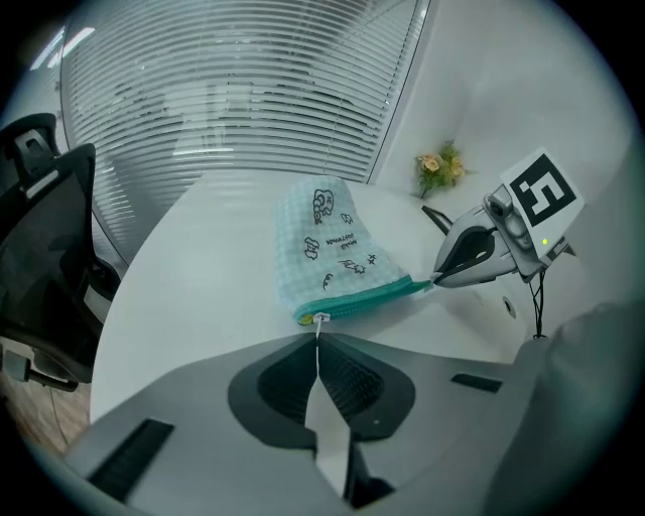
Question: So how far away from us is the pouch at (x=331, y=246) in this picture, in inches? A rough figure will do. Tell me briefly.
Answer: The distance between the lens and the pouch at (x=331, y=246) is 7 inches.

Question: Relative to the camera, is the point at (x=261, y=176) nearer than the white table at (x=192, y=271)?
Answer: no

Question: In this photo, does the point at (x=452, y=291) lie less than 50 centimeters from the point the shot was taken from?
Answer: yes

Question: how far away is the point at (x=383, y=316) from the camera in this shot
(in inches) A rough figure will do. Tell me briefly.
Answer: The point at (x=383, y=316) has a depth from the camera of 6 inches.

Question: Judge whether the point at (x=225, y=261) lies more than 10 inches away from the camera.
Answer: no

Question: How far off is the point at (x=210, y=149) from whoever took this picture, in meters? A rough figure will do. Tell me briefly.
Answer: The z-distance from the camera to the point at (x=210, y=149) is 0.32 meters.

